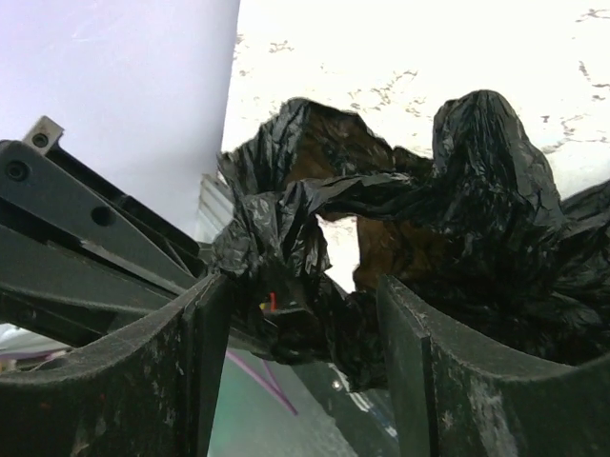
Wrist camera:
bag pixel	(520, 219)
